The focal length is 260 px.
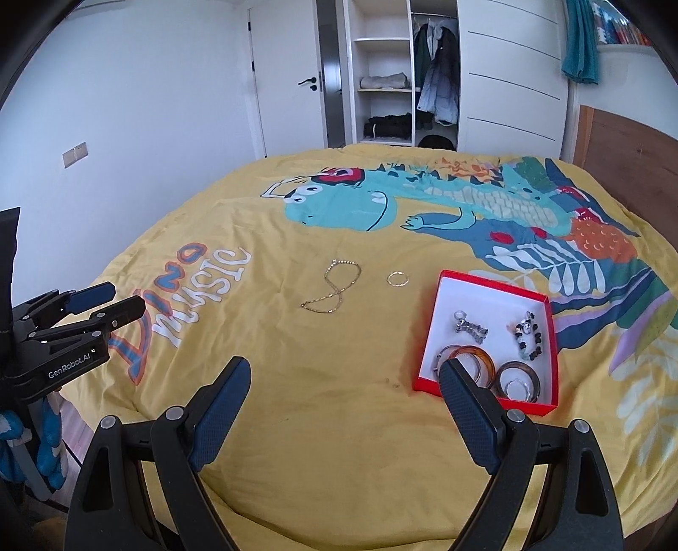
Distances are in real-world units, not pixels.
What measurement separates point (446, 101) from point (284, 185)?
115.5cm

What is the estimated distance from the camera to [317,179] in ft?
2.889

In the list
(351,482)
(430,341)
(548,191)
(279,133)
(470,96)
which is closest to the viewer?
(351,482)

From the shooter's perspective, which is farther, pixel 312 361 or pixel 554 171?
pixel 554 171

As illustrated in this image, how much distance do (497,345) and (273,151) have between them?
8.144 feet

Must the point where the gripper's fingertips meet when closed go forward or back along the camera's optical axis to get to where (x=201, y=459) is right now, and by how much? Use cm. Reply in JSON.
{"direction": "back", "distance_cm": 7.0}

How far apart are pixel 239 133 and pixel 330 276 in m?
2.257

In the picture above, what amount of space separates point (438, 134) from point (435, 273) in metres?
1.820

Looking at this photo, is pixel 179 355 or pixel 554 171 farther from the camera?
pixel 554 171

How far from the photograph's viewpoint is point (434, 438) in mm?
252

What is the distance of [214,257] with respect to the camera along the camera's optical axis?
0.552 meters

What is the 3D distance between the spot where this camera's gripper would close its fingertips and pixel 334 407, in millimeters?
198

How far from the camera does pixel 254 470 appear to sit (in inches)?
9.15

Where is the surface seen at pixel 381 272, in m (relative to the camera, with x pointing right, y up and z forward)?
(0.068, 0.031, 0.481)

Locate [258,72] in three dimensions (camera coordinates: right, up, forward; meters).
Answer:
(-0.774, 1.947, 1.650)

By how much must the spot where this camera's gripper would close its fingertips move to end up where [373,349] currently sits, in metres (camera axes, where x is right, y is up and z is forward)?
(0.039, -0.048, 0.227)

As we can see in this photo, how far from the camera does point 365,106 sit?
150.2cm

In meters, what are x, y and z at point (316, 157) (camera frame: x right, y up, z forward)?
(-0.137, 0.632, 1.137)

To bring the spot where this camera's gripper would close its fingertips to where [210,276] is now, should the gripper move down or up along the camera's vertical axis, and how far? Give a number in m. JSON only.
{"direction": "up", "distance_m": 0.063}

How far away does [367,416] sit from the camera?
283 millimetres

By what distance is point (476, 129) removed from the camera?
1.211m

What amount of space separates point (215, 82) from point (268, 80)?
1.530ft

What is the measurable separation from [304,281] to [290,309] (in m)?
0.072

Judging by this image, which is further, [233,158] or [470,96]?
[233,158]

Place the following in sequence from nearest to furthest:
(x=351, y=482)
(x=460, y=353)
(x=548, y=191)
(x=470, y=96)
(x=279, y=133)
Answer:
(x=351, y=482)
(x=460, y=353)
(x=548, y=191)
(x=470, y=96)
(x=279, y=133)

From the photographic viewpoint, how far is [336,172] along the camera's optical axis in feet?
3.003

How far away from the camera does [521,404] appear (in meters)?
0.243
